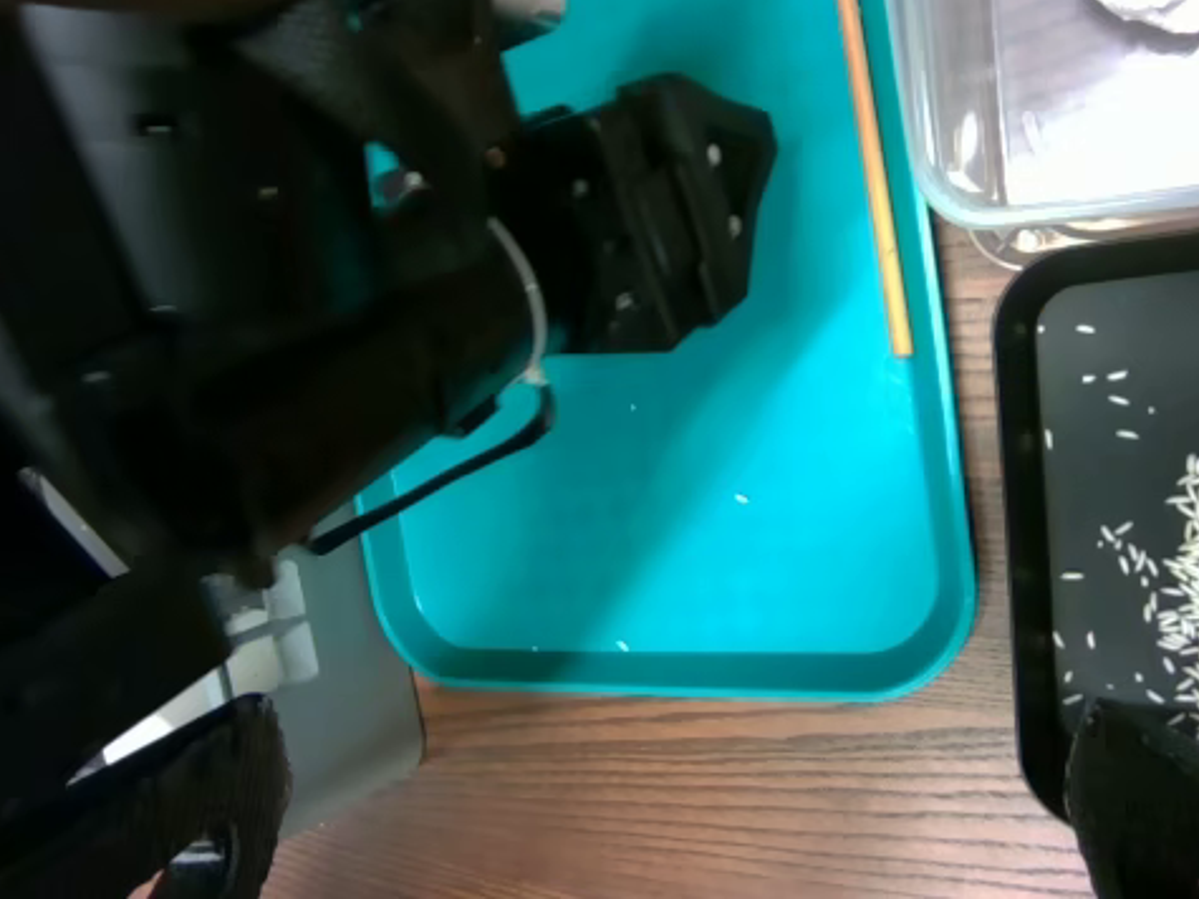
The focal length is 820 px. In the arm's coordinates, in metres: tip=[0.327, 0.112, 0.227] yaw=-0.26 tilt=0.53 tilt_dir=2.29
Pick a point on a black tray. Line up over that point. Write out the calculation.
Black tray: pixel (1177, 327)
Going straight down, the gripper lands at: (945, 461)
Error right in the picture ≈ 0.069 m
Error up in the picture ≈ 0.047 m
Picture right, in the arm's axes = (cos(yaw), sin(yaw)) = (cos(-0.26), sin(-0.26)) = (0.966, -0.257)
Picture up, in the arm's axes = (-sin(yaw), cos(yaw)) = (0.257, 0.966)
Move = error right * picture right + error up * picture up = 0.069 * (0.966, -0.257) + 0.047 * (0.257, 0.966) = (0.079, 0.028) m
Target = tip + move = (0.327, 0.112) + (0.079, 0.028) = (0.406, 0.140) m
Distance to move = sqrt(0.079^2 + 0.028^2) = 0.084 m
Lined up before moving (within 0.02 m)? 0.084 >= 0.02, so no
